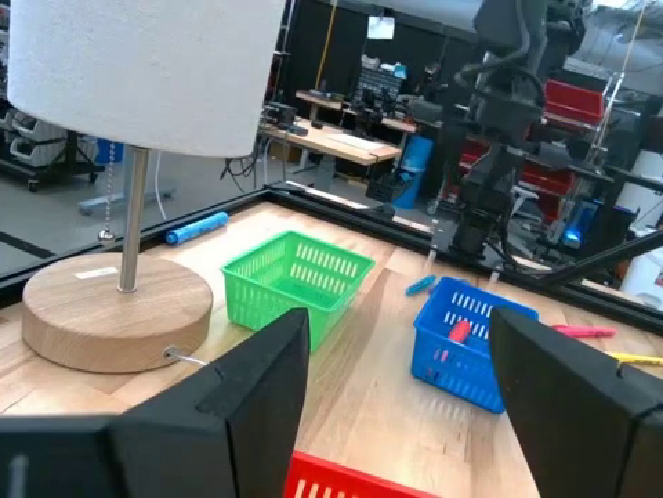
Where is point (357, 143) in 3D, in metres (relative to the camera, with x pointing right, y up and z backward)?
(0.140, 0.562, -2.387)

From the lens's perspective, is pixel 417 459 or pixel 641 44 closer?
pixel 417 459

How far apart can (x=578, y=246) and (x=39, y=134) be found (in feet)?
12.767

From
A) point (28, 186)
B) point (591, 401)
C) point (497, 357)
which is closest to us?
point (591, 401)

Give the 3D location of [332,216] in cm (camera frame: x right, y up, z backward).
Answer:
(0.3, 5.9, -81.5)

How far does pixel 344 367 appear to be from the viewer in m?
0.412

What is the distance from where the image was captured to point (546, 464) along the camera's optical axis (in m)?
0.078

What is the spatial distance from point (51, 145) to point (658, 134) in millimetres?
4402

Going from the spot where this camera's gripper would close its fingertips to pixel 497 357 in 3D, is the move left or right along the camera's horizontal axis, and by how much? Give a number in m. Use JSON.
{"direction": "right", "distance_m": 0.020}

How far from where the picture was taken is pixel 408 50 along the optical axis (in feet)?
16.603

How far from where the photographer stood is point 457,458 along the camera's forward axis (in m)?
0.335

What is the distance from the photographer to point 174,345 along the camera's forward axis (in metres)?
0.358

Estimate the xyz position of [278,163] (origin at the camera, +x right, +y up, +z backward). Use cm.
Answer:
(-32.6, 52.9, -282.5)

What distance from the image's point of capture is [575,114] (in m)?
4.014

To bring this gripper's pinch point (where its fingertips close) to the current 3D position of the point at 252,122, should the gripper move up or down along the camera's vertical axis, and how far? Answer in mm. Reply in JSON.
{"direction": "up", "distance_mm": 111}

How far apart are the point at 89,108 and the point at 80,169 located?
339.6cm

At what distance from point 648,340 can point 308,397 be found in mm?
586

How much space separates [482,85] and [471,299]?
23.9 centimetres

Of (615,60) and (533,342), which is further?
(615,60)

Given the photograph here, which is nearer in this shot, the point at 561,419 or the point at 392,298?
the point at 561,419

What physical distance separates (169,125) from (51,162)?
3.283m

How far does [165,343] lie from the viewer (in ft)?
1.150

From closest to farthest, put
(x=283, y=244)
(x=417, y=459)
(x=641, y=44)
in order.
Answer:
1. (x=417, y=459)
2. (x=283, y=244)
3. (x=641, y=44)

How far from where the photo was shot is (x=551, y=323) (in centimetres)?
62.3

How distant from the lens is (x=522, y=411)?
0.086 m

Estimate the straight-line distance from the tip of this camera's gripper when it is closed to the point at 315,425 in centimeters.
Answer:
25.6

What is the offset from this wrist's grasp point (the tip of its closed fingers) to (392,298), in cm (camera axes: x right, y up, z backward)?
(6.2, -4.3, -46.6)
